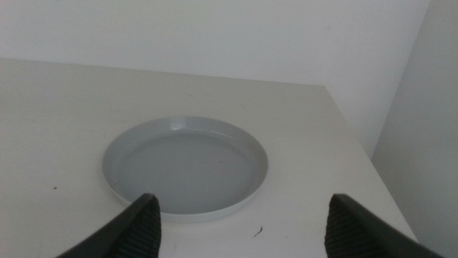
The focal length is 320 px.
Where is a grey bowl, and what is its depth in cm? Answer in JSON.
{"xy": [184, 166], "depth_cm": 39.2}
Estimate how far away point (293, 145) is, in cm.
45.7
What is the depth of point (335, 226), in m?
0.109
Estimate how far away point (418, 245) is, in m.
0.083
